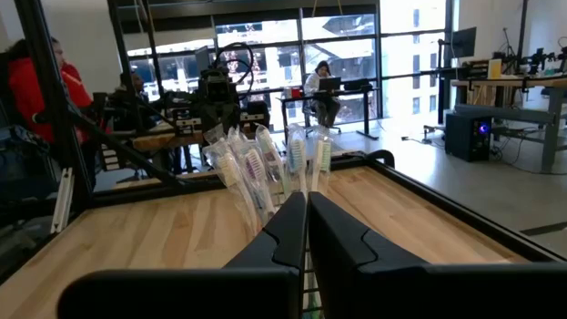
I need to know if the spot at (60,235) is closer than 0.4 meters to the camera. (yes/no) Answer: No
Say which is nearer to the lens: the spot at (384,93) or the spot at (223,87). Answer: spot at (223,87)
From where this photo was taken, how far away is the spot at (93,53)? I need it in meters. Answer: 3.41
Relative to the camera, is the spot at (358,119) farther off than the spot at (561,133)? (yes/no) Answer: Yes
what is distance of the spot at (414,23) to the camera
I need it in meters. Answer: 4.68
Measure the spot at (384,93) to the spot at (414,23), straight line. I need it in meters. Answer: 1.18
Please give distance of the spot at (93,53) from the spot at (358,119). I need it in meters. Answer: 3.70
